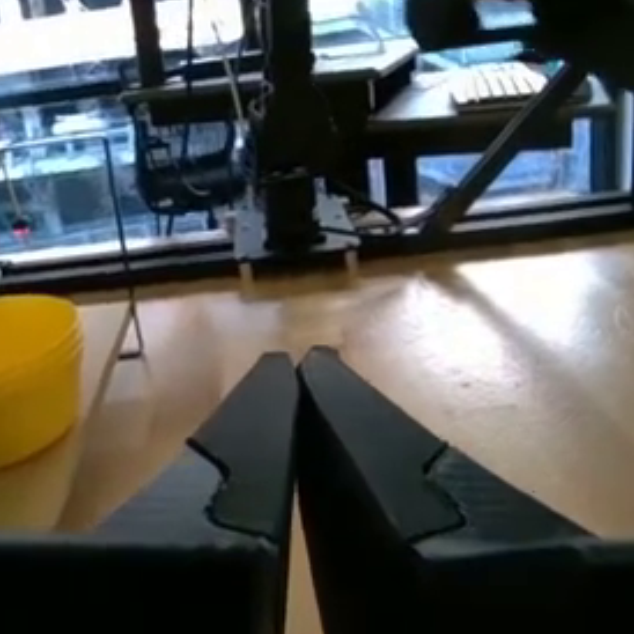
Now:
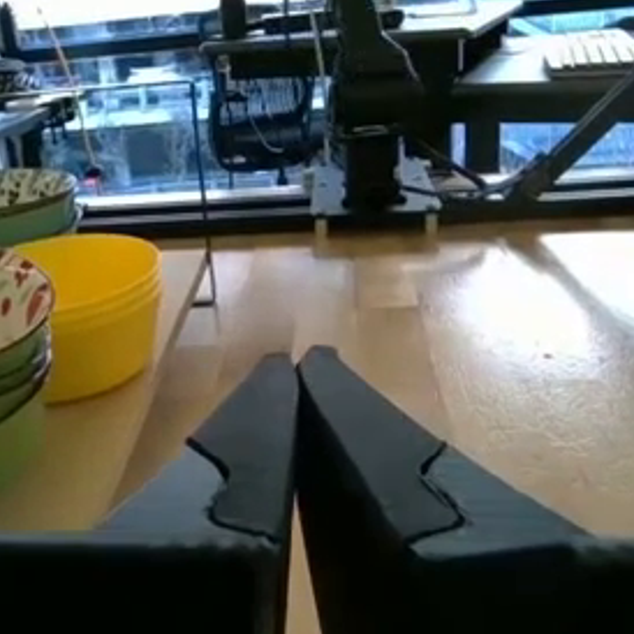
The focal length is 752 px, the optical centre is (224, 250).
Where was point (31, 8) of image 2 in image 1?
out of view
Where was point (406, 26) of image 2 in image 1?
[317, 68]
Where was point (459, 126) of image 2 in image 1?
[376, 161]
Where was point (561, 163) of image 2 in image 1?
[469, 194]
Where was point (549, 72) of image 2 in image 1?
[456, 107]
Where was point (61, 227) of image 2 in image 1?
out of view
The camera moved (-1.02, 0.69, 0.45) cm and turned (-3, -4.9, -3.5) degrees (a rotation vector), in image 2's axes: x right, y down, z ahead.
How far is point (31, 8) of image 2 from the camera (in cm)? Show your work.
In image 1: out of view, so can't triangulate
Depth by eye ~ 313.1 cm
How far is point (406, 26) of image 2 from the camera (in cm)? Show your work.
In image 1: (317, 68)
Lens distortion: small
Corrected for the turn = (317, 68) rotated by (3, 4.9, 3.5) degrees = (398, 31)
Shift in x = 398 - 406 = -8 px, too small to triangulate
Depth by eye ~ 122.0 cm
